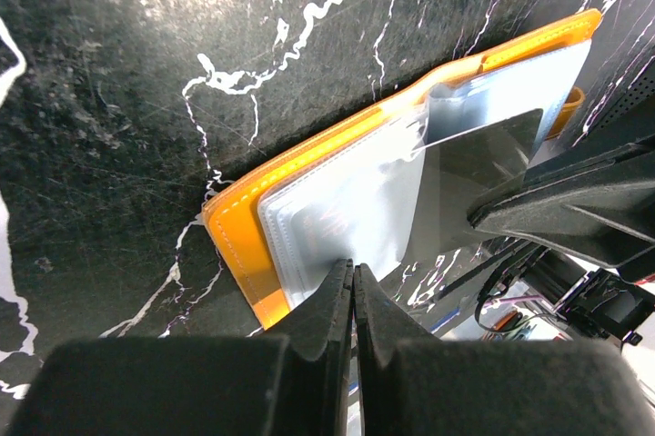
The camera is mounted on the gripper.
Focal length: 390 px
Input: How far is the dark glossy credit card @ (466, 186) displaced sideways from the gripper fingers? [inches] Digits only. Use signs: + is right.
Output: +1.7
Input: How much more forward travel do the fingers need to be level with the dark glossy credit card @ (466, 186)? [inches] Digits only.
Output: 1.0
